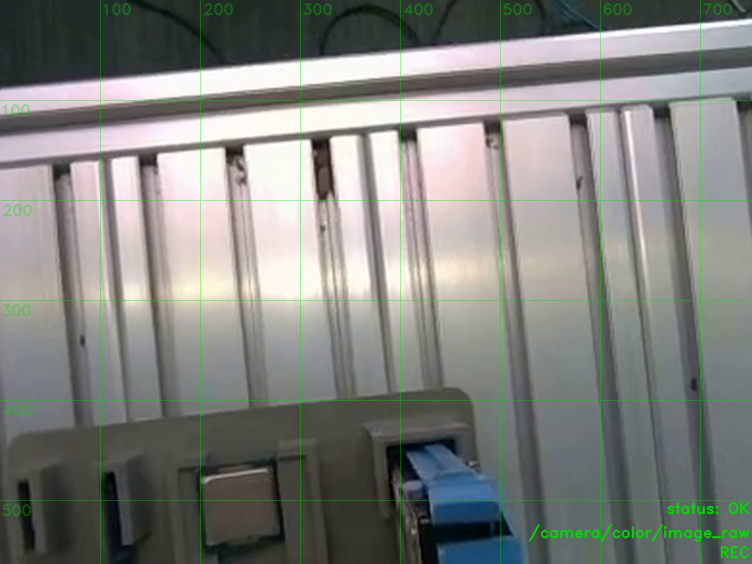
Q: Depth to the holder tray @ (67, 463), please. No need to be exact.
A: 13 inches
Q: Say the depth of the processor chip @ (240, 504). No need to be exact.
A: 13 inches
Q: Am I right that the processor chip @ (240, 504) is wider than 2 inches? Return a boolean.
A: false
